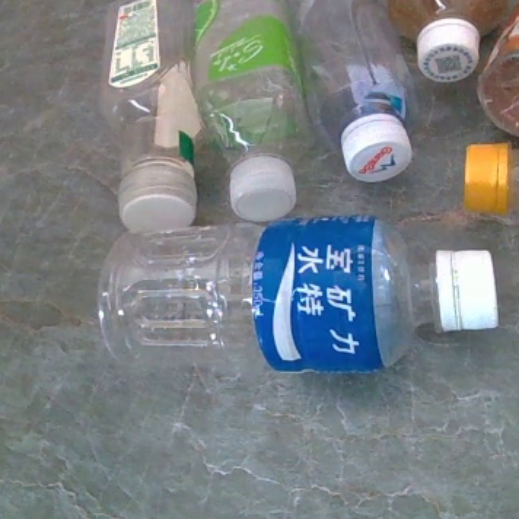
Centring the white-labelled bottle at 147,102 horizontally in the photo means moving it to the right.
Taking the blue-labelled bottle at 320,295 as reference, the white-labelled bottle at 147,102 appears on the left side in the photo.
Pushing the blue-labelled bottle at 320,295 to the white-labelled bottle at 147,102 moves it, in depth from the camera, farther
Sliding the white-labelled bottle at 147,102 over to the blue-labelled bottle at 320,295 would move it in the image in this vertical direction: down.
